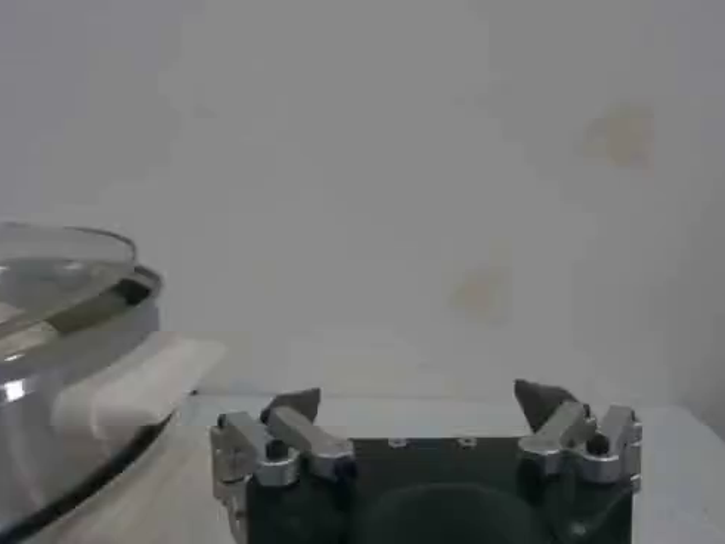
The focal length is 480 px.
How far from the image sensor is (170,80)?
21.59 inches

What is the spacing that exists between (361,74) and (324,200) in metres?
0.14

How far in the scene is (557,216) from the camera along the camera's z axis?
0.54 meters

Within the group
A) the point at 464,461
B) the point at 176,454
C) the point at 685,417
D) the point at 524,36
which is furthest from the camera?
the point at 685,417

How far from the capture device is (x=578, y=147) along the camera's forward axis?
0.52 m

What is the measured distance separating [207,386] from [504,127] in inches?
18.99

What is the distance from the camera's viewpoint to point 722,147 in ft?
1.63

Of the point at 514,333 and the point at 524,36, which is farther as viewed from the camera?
the point at 514,333

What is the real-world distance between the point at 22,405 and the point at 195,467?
0.331ft

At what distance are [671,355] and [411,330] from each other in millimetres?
319

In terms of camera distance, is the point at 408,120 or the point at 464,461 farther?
the point at 408,120

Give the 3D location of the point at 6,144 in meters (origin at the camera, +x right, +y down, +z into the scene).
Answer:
(-0.412, -0.148, 0.588)

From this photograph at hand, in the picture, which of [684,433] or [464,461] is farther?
[684,433]

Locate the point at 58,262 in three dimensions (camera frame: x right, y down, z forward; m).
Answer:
(-0.233, -0.007, 0.386)

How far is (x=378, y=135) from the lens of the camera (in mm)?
536

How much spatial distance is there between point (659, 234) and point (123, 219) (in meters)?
0.63

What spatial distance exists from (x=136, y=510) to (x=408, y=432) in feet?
1.15

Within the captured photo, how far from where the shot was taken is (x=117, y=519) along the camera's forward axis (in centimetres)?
22.0

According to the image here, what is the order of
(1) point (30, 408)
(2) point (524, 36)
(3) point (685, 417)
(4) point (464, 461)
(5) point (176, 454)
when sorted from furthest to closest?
(3) point (685, 417), (2) point (524, 36), (5) point (176, 454), (1) point (30, 408), (4) point (464, 461)

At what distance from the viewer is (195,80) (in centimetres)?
54.5

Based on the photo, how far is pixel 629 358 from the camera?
564mm

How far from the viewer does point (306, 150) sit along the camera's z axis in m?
0.55

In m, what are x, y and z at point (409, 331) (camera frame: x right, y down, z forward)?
(0.059, 0.073, 0.588)
